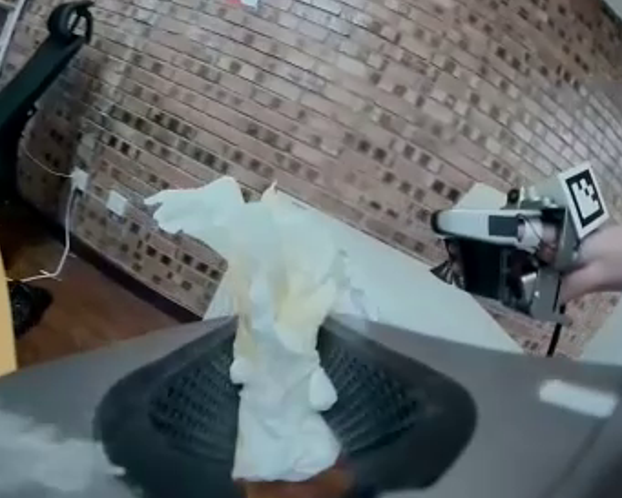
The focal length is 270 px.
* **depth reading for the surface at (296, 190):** 1017 mm
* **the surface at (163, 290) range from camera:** 1170 mm
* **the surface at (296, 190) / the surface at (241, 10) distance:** 746 mm
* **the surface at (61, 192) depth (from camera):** 1007 mm
